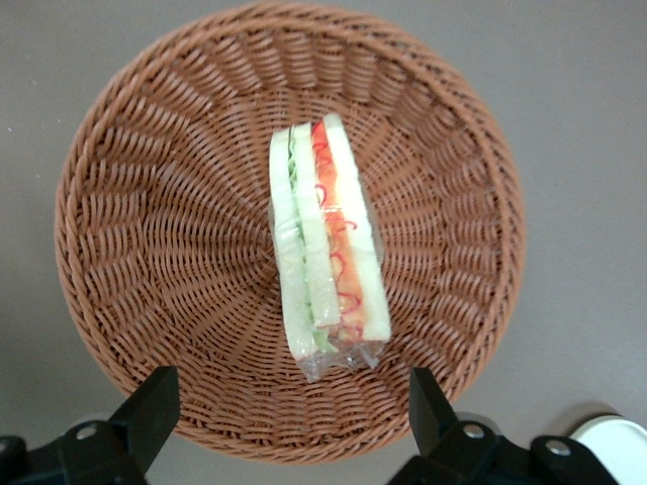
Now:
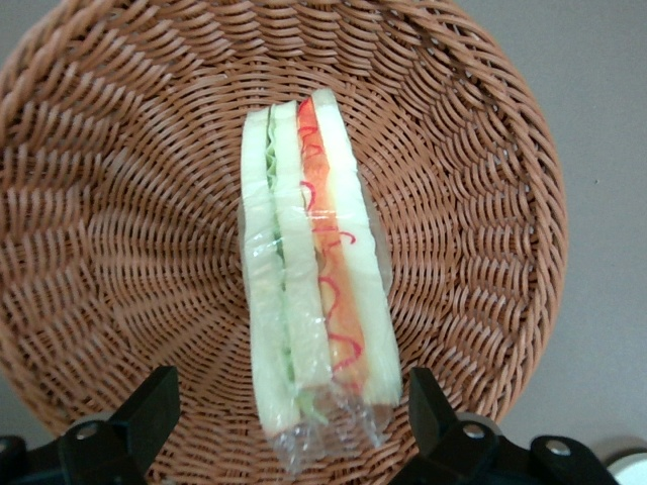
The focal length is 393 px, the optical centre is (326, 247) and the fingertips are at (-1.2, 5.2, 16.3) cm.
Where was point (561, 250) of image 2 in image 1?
[520, 236]
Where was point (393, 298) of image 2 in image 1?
[390, 280]
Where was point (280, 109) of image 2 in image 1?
[298, 129]
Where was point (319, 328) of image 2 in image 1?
[331, 285]
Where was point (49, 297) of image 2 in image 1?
[115, 279]
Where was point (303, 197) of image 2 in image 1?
[318, 196]
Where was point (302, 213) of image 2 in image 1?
[317, 208]
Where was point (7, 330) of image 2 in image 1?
[87, 303]
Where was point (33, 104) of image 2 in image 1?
[113, 129]
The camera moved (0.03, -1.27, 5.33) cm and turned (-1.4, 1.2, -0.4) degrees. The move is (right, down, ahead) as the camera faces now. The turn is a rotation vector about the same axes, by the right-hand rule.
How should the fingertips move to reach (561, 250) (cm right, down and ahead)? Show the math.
Same point in image 1: (520, 236)
Lens distortion: small
With the camera's turn undone = (520, 236) rotated by (1.4, -1.2, 0.4) degrees = (510, 228)
Disparity in x = 510 - 561 = -51 px
Pixels from centre = 510 - 326 = 184 px
Depth = (focal length * move right - pixels from centre * move ahead) / disparity = (393 * 0.03 - 184 * 5.33) / (-51) = (11.79 - 980.72) / (-51) = -968.93 / (-51) = 19.0 cm
Right of the camera = (x - centre x) * depth / focal length = (561 - 326) * 19.0 / 393 = 11.4 cm
Down from the camera = (y - centre y) * depth / focal length = (250 - 247) * 19.0 / 393 = 0.1 cm
From the fingertips = (right, down, depth) - fingertips = (11.4, 0.1, 19.0) - (-1.2, 5.2, 16.3) = (12.6, -5.1, 2.7) cm
Between the fingers? no
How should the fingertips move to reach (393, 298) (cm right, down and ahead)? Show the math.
Same point in image 1: (390, 280)
Lens distortion: small
With the camera's turn undone = (390, 280) rotated by (1.4, -1.2, 0.4) degrees = (381, 271)
Disparity in y = 271 - 298 = -27 px
Pixels from centre = 271 - 247 = 24 px
Depth = (focal length * move down - pixels from centre * move ahead) / disparity = (393 * (-1.27) - 24 * 5.33) / (-27) = (-499.11 - 127.92) / (-27) = -627.03 / (-27) = 23.2 cm
Right of the camera = (x - centre x) * depth / focal length = (393 - 326) * 23.2 / 393 = 4.0 cm
Down from the camera = (y - centre y) * depth / focal length = (298 - 247) * 23.2 / 393 = 3.0 cm
From the fingertips = (right, down, depth) - fingertips = (4.0, 3.0, 23.2) - (-1.2, 5.2, 16.3) = (5.2, -2.2, 6.9) cm
Between the fingers? no
